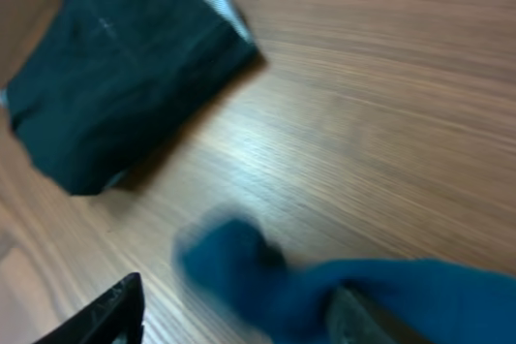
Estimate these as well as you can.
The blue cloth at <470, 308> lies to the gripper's right.
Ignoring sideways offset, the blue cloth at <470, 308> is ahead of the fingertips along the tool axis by 0.07 m.
